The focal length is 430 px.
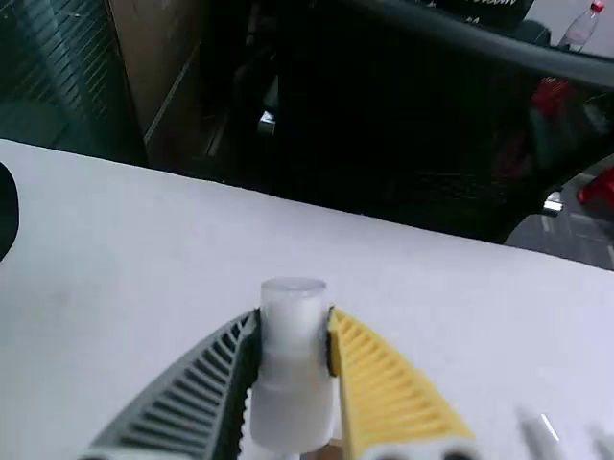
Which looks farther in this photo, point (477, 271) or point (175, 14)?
point (175, 14)

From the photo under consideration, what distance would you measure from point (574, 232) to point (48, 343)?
1.549 meters

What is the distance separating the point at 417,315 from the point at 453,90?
9.67 inches

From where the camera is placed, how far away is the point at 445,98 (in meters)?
0.481

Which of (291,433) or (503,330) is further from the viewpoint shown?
(503,330)

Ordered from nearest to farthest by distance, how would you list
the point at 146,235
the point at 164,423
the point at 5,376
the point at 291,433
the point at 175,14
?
the point at 164,423
the point at 291,433
the point at 5,376
the point at 146,235
the point at 175,14

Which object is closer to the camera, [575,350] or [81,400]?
[81,400]

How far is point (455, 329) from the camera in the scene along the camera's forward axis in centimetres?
41.1

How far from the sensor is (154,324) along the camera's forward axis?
367 millimetres

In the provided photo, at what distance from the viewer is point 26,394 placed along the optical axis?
0.324 metres

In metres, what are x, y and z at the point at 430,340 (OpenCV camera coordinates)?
(0.112, 0.102, 0.401)

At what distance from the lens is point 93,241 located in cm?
39.6

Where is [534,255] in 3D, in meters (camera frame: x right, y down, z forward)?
(0.245, 0.027, 0.470)

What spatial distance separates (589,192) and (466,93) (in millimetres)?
1322

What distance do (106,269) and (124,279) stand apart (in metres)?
0.018

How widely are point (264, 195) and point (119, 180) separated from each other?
0.144 metres

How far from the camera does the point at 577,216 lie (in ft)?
4.877

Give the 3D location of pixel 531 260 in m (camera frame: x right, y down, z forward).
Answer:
(0.239, 0.032, 0.467)

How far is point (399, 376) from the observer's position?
0.099 metres

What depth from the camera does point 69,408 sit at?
1.063ft

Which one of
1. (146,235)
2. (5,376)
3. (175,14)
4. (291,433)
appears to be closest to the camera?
(291,433)

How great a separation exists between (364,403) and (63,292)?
1.159 feet

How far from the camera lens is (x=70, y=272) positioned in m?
0.377
